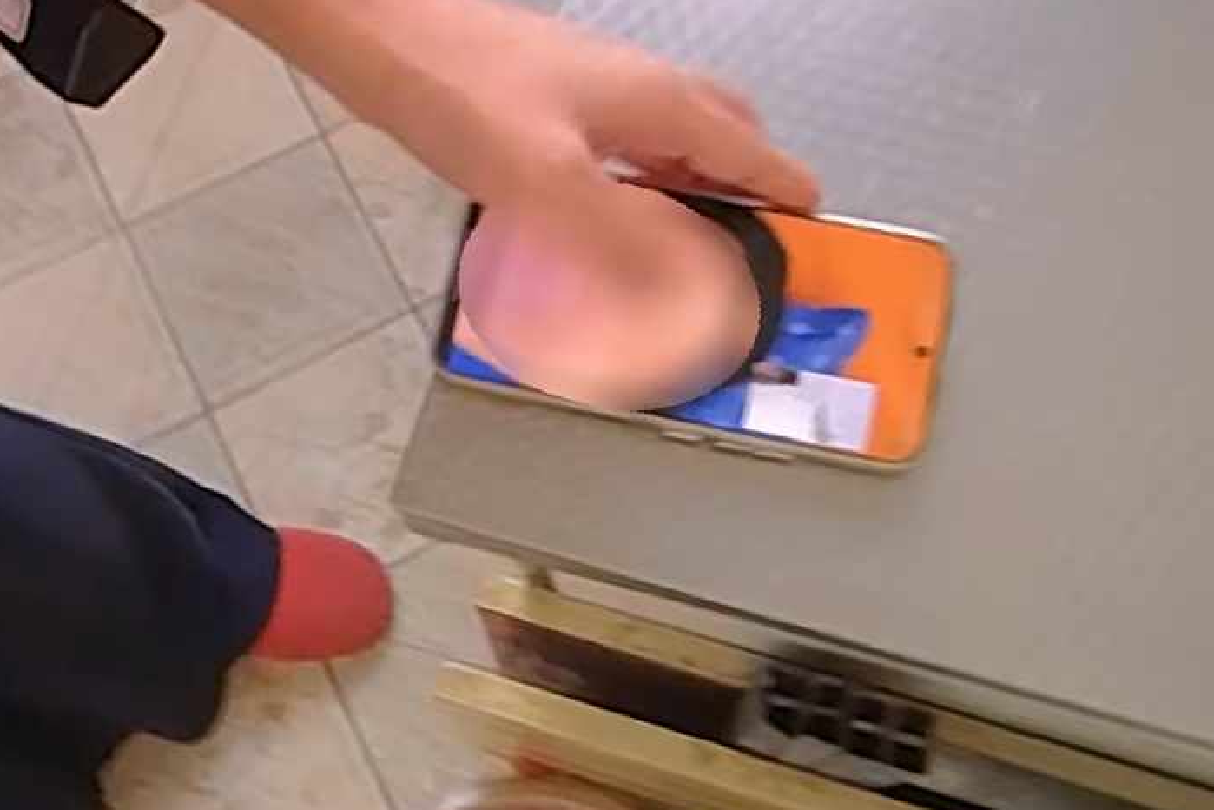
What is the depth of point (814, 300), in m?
0.39
